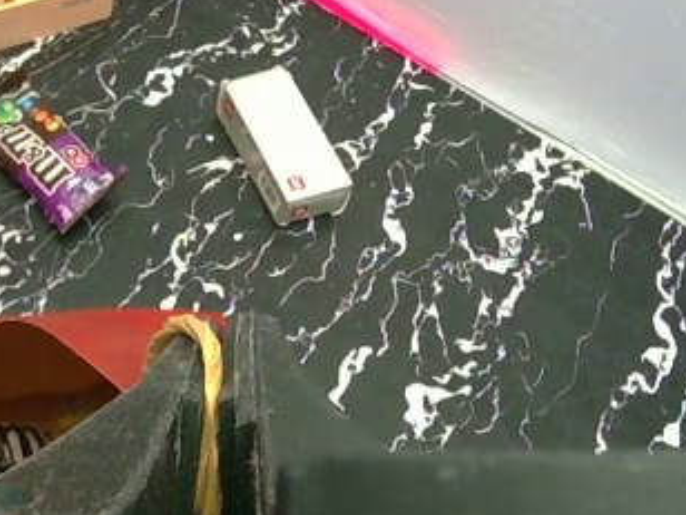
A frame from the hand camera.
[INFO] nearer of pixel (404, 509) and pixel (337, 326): Pixel (404, 509)
